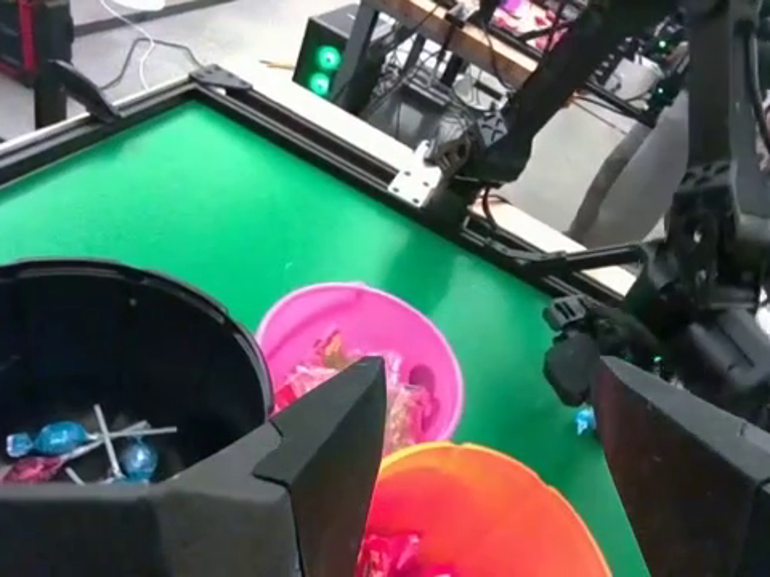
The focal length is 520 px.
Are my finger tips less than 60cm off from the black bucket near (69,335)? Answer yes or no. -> yes
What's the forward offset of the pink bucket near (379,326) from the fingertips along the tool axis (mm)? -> 284mm
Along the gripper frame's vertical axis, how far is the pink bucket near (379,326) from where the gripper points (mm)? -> down by 111mm
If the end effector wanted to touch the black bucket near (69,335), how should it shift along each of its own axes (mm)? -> left by 241mm; down by 75mm; forward by 187mm
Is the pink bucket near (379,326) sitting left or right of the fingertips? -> left
